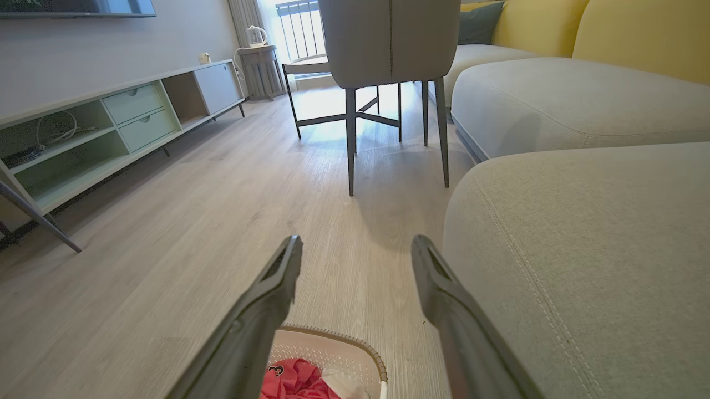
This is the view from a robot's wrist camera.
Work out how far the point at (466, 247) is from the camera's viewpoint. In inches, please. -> Maybe 16.8 inches.
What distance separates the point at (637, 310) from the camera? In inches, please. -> That's 8.8 inches.
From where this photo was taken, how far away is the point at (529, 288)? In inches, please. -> Approximately 11.7 inches.
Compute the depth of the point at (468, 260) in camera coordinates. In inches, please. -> 16.4 inches from the camera.
